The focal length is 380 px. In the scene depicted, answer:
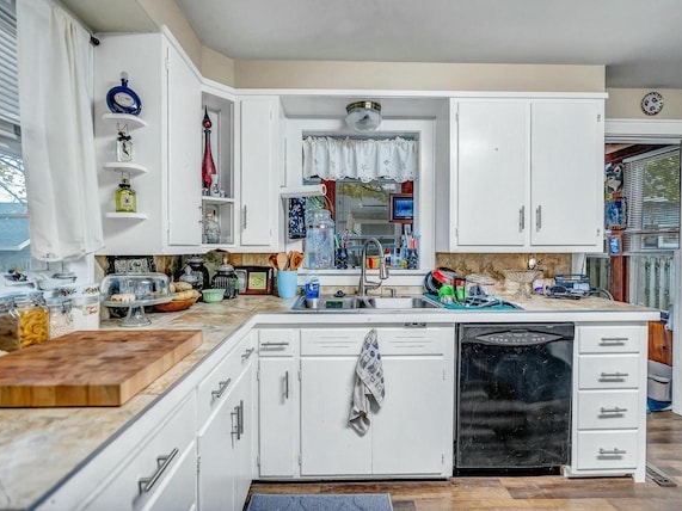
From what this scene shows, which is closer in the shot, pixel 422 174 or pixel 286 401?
pixel 286 401

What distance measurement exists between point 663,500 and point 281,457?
1.98m

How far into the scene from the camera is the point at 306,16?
2.01 metres

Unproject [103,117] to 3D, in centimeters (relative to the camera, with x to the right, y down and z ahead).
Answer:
(-104, -61, 164)

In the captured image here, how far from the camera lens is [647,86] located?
286 cm

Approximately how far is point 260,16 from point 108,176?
3.78ft

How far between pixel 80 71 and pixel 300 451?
6.73 feet

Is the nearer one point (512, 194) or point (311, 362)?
point (311, 362)

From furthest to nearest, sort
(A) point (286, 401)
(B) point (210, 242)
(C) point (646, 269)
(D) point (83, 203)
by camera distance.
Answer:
1. (C) point (646, 269)
2. (B) point (210, 242)
3. (A) point (286, 401)
4. (D) point (83, 203)

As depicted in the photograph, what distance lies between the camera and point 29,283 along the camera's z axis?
53.9 inches

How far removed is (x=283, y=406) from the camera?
2.00 m

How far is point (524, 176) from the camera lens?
242 centimetres

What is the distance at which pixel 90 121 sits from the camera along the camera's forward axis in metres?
1.57

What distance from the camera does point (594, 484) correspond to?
2069mm

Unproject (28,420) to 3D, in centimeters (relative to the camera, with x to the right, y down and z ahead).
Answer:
(-63, 33, 75)

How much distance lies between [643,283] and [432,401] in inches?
125

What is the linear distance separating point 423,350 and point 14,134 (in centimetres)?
199

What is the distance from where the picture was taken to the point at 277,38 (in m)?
2.22

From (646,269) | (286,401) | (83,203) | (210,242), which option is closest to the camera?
(83,203)

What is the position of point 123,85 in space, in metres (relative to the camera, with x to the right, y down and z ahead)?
(-0.98, -0.77, 1.69)

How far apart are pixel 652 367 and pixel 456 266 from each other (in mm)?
2248

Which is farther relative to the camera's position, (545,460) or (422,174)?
(422,174)

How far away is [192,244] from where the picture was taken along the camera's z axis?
80.6 inches
